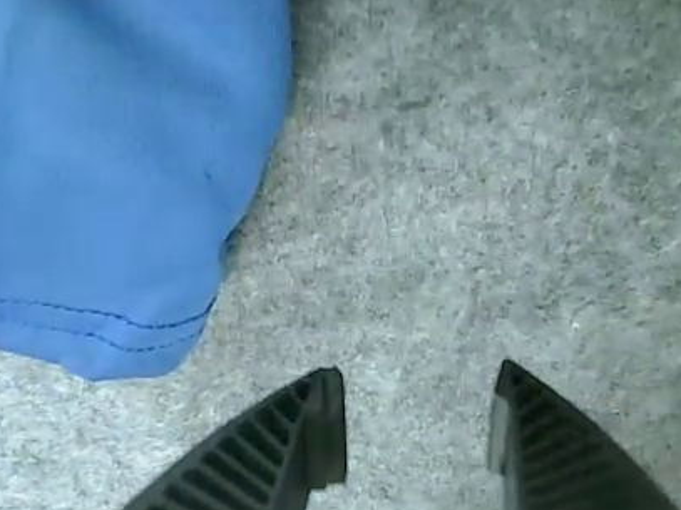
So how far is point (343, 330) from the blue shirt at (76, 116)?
0.091 meters
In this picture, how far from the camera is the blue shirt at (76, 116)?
0.130 meters
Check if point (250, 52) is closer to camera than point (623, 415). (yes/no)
yes
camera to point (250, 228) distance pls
0.183 meters
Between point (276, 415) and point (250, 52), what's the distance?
0.063 meters
